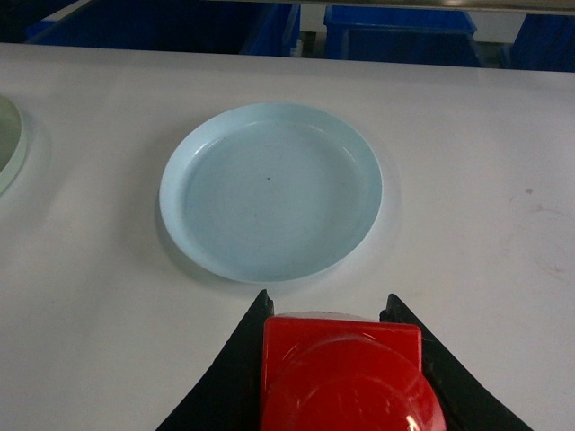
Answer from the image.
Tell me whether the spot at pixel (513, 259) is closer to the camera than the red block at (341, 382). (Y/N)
N

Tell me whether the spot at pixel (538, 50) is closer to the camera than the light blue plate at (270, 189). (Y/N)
N

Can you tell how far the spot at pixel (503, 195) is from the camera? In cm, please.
31.0 cm, roughly.

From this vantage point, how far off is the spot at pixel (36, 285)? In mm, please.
It's about 271 mm away.

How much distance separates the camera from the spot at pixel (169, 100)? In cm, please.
Somewhere near 37.7 cm.

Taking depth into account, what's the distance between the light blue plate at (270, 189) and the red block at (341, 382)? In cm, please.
roughly 25.7 cm

